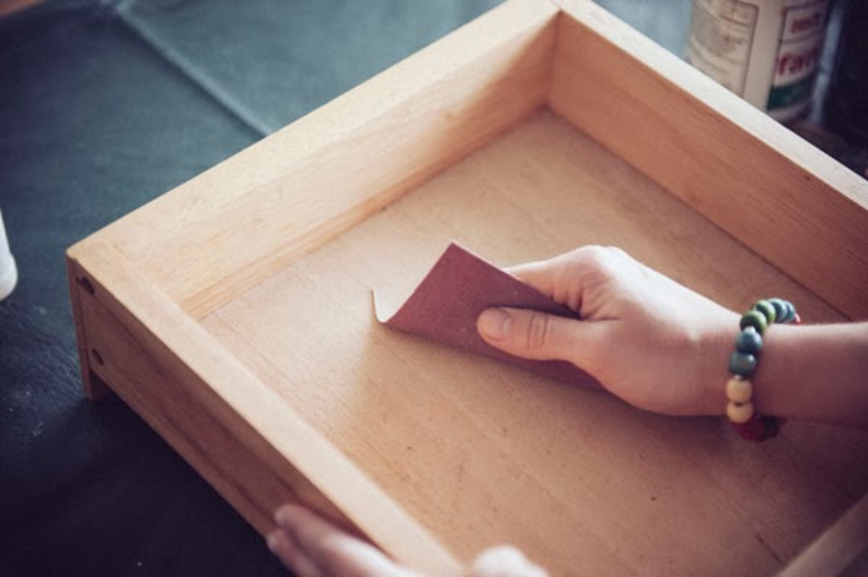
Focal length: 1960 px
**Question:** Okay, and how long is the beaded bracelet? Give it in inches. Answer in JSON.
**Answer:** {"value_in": 2.6}

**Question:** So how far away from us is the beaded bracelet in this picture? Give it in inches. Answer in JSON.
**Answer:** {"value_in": 37.0}

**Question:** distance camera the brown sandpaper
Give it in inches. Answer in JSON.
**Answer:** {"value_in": 38.6}

